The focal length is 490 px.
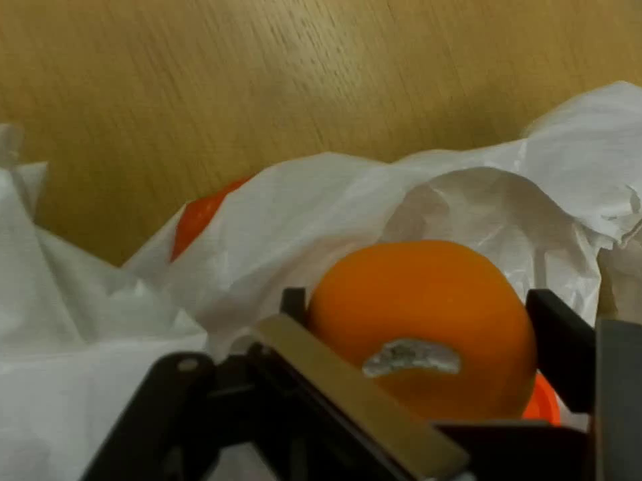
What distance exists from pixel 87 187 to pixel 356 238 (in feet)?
0.368

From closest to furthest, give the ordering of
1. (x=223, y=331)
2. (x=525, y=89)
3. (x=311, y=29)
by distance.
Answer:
(x=223, y=331) → (x=311, y=29) → (x=525, y=89)

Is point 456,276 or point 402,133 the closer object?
point 456,276

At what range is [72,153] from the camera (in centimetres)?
20.0

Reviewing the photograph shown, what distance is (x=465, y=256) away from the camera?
0.476ft

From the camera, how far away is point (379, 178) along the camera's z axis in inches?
7.22

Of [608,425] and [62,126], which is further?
[62,126]

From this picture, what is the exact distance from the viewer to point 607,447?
0.268 feet

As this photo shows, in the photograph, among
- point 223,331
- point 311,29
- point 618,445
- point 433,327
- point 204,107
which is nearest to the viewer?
point 618,445

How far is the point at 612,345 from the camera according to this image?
0.378 ft

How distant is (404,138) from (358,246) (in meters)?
0.098

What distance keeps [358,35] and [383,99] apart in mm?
35

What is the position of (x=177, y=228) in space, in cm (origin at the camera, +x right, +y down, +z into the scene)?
(-5.9, -0.5, 20.3)

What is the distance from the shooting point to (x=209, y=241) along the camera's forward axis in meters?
0.186

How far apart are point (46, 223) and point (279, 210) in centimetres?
9.3

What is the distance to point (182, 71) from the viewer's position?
21.7 centimetres

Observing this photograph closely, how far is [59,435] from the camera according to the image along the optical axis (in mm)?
129

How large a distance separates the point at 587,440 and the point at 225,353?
4.57 inches

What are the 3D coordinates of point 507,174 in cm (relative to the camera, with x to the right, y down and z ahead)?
(7.1, -2.5, 18.7)

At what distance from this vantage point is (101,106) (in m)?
0.205

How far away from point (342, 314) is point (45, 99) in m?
0.153

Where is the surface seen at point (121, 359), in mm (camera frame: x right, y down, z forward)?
(-57, 34, 139)

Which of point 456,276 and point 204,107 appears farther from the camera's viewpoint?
point 204,107
